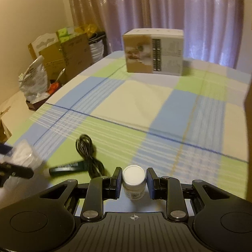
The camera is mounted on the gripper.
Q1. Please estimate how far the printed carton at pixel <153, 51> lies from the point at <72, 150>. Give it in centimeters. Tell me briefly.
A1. 35.1 cm or so.

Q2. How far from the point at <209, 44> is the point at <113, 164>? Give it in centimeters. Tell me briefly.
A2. Approximately 141.2 cm.

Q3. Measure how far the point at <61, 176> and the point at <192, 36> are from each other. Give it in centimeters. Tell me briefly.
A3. Close to 148.3 cm.

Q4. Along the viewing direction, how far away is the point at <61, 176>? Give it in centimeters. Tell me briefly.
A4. Looks like 23.1 cm.

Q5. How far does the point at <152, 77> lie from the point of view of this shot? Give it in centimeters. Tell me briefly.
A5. I'd estimate 44.0 cm.

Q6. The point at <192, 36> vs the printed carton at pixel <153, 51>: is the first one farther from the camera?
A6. yes

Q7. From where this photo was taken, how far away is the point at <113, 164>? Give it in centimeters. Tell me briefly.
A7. Looks like 24.1 cm.

